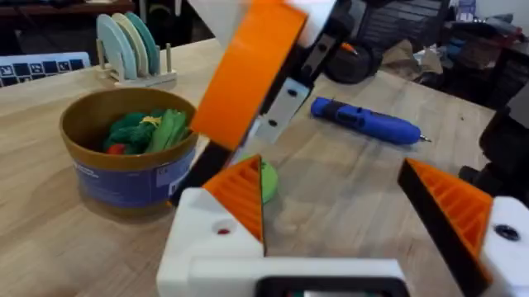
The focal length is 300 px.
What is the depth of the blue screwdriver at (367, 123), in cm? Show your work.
Physical size ≈ 4.4 cm
Edges: (364, 134), (371, 111)
Size in the image = √((371 - 364)² + (134 - 111)²) = 24 px
Depth = focal length × physical size / size in the image = 300 × 4.4 / 24 = 55.0 cm
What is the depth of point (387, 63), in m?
1.507
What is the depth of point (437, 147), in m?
0.595
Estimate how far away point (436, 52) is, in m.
1.657
